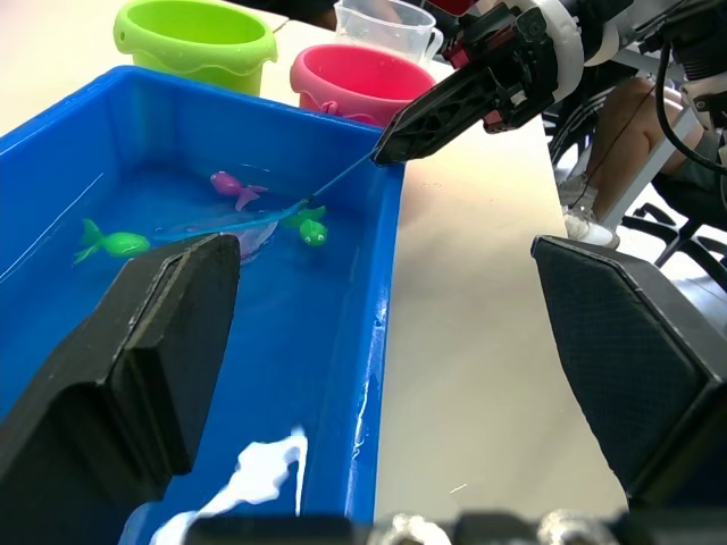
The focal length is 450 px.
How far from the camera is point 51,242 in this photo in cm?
24.1

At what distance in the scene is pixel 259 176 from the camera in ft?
1.045

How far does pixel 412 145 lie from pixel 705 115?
0.225 metres

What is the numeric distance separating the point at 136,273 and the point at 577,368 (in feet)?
0.258

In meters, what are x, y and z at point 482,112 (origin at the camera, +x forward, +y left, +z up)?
(0.256, -0.069, 0.093)

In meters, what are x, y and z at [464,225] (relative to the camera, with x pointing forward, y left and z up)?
(0.379, -0.087, 0.041)

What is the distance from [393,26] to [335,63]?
11.2 centimetres

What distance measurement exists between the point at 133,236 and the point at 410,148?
0.167 meters

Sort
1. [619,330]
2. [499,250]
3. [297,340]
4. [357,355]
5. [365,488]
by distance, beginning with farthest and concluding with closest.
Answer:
[499,250] > [297,340] > [357,355] > [365,488] > [619,330]

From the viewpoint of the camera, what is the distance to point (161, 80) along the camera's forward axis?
0.286m

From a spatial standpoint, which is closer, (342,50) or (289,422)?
(289,422)

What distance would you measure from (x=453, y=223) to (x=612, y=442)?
31.5 cm

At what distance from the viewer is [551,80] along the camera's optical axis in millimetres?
244

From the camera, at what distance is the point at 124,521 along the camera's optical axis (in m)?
0.064

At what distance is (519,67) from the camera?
241 mm

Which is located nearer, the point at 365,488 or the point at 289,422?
the point at 365,488

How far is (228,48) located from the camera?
31.2 centimetres

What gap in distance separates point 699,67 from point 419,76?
20.1 centimetres

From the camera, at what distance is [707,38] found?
28.2 centimetres

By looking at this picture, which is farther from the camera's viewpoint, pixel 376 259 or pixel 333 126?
pixel 333 126

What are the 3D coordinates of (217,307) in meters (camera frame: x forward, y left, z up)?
(0.080, 0.026, -0.006)

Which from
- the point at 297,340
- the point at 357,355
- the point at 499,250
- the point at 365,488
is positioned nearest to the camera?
the point at 365,488

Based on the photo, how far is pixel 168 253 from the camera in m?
0.075
